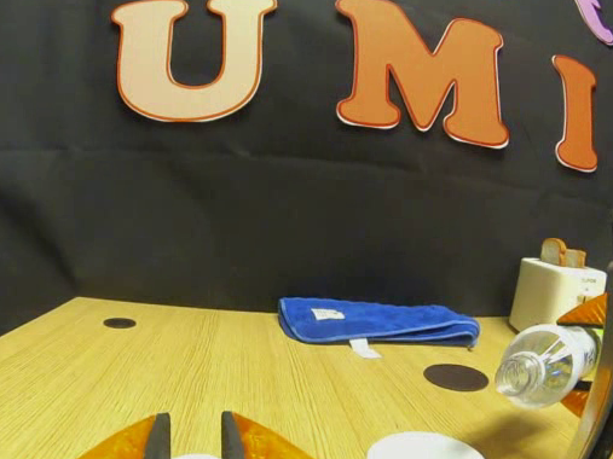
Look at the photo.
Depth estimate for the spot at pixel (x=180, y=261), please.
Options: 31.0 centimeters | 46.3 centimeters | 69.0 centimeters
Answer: 69.0 centimeters
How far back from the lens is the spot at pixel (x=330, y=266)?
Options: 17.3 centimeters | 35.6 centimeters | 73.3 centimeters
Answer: 73.3 centimeters
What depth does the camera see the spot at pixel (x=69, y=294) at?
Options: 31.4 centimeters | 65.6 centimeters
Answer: 65.6 centimeters
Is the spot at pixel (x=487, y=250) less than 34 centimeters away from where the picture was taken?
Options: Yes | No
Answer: No
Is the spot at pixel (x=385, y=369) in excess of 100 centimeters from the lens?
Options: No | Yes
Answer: No
